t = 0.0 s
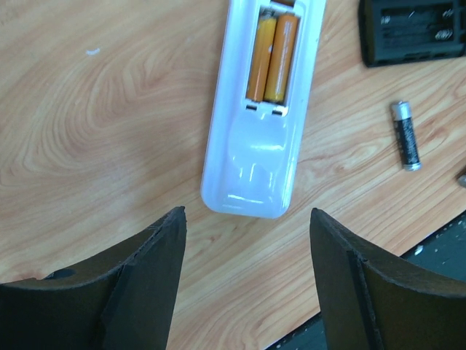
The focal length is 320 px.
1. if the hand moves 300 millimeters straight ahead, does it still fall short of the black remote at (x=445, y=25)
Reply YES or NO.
NO
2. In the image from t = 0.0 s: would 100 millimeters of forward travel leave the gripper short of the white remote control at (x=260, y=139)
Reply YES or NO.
NO
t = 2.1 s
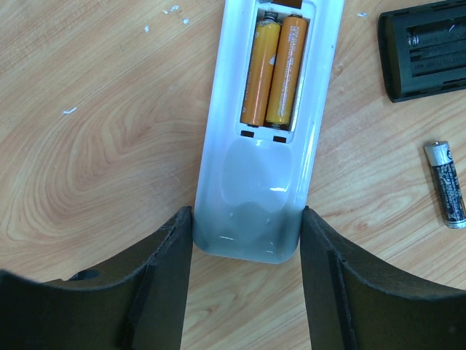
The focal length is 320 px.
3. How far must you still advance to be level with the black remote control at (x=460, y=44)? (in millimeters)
Close to 56 millimeters.
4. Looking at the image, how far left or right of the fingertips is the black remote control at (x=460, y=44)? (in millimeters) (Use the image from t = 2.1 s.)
It's 97 millimeters right.
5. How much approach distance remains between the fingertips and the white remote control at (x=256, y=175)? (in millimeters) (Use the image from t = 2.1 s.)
That'd be 6 millimeters.
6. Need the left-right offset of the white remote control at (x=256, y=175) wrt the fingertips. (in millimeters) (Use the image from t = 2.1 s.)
Looks like 4 millimeters right.
